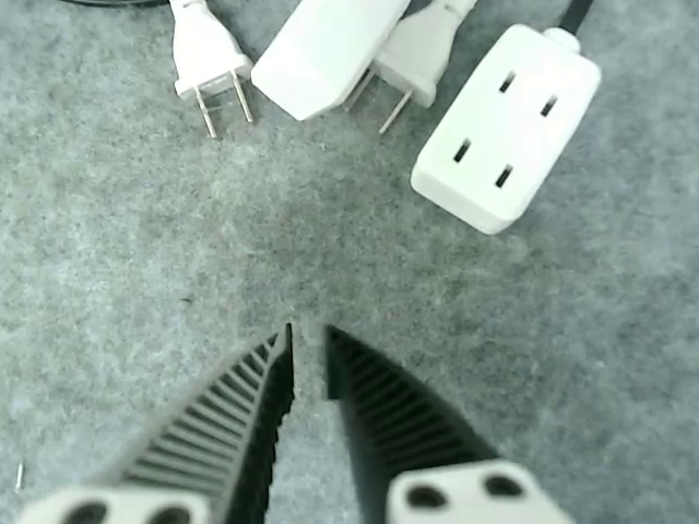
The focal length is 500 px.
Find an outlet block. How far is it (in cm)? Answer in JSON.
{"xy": [505, 130], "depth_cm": 10.2}
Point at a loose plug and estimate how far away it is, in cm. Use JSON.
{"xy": [204, 49], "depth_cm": 11.8}
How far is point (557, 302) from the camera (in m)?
0.119
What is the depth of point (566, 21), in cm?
11.9
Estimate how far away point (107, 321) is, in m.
0.135
